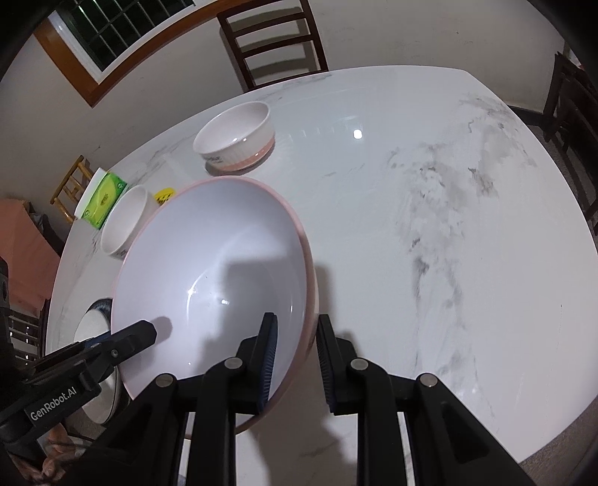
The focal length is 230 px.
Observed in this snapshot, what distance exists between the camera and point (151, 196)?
25.9 cm

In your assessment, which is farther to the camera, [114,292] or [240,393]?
[114,292]

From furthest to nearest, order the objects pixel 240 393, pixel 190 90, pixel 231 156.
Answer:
pixel 190 90, pixel 231 156, pixel 240 393

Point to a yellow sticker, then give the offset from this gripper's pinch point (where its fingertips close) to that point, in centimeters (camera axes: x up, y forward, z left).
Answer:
(164, 195), offset (14.6, 21.2, 22.8)

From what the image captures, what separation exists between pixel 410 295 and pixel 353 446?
0.455ft

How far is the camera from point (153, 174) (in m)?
0.39

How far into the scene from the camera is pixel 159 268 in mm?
157

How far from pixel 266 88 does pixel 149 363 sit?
1.779 feet

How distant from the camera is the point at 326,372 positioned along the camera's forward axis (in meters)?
0.08

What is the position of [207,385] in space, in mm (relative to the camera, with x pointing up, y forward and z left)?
(-42, 63, 29)

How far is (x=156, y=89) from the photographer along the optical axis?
2.392 ft

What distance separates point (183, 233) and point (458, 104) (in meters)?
0.45

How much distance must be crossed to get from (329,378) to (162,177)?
0.45 meters

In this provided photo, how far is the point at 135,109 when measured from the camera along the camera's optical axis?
78.9cm

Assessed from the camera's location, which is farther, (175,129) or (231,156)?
(175,129)

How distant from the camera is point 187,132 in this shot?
0.43m

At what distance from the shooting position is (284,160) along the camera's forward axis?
28.4 centimetres

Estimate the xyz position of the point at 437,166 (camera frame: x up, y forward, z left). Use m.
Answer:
(0.108, 0.217, -0.167)
